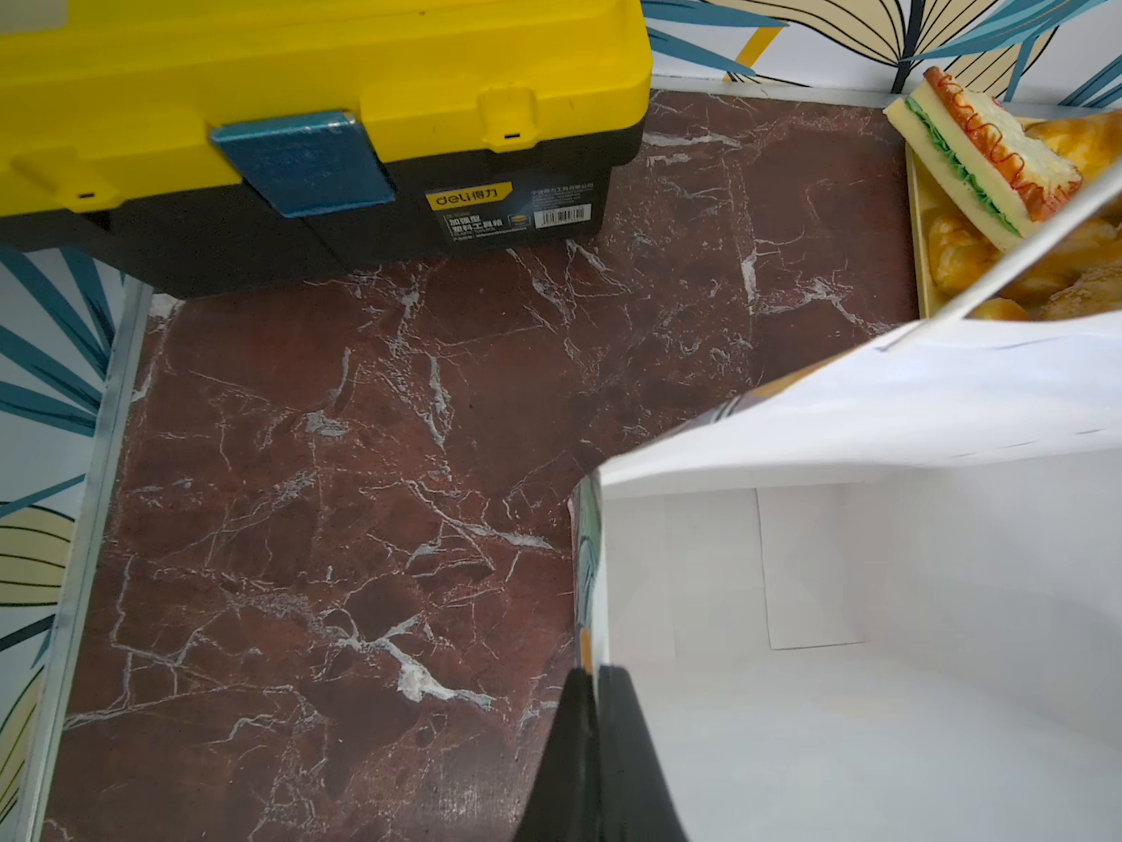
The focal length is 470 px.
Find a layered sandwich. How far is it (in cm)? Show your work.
Location: (1000, 173)
Endpoints: (920, 85), (1047, 219)
Span in pixels = √((1047 - 920)² + (219 - 85)²) = 185 px
Actual span ≈ 14.0 cm
Distance = focal length × actual span / span in pixels = 470 × 14.0 / 185 = 35.6 cm
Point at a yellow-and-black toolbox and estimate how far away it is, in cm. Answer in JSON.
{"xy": [238, 144], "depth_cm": 21.9}
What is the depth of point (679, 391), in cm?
37.0
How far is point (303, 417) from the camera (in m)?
0.350
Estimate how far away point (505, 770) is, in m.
0.318
